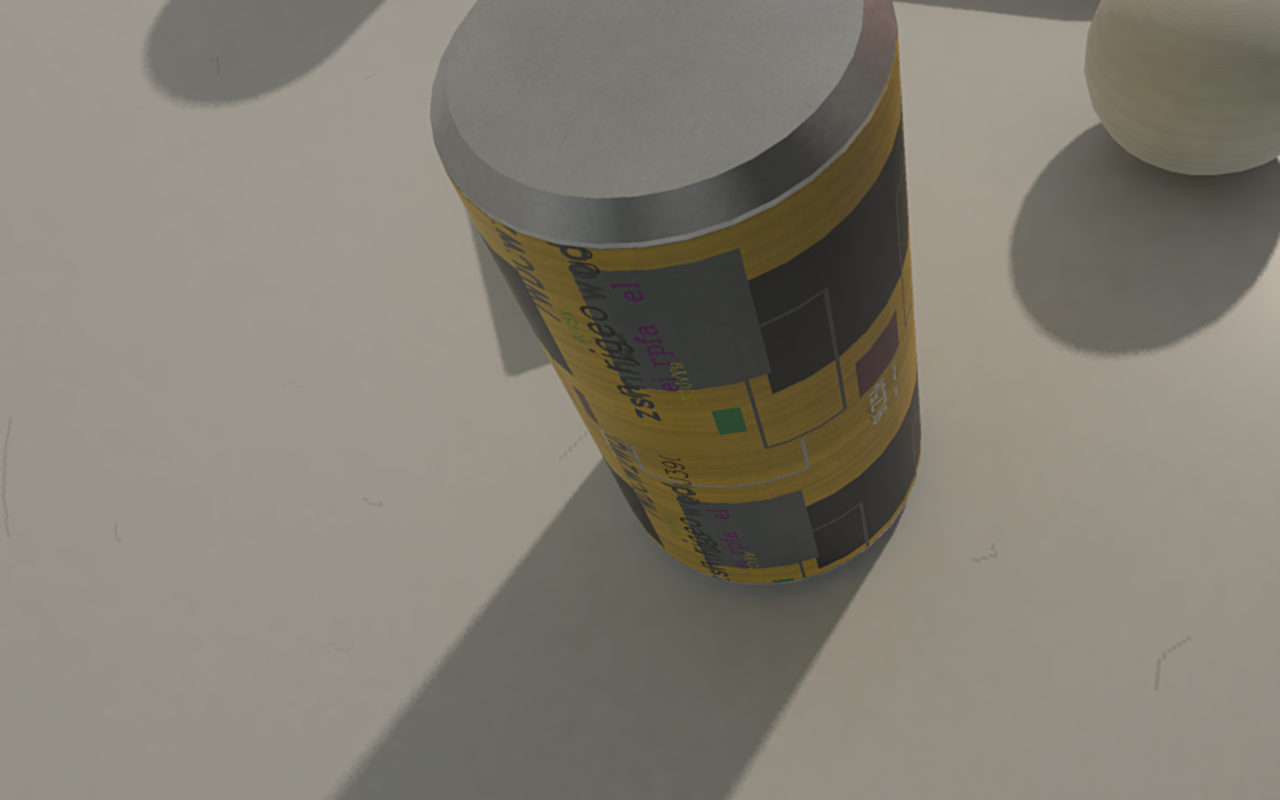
Question: Is the point at column 689, row 90 more distant from the camera than 27 cm?
Answer: no

Question: Now determine: the can at pixel column 707, row 255 or the point at column 390, row 647, which is farther from the camera?
Answer: the point at column 390, row 647

Question: the depth at the point at column 847, row 117? [cm]
Answer: 14.5 cm

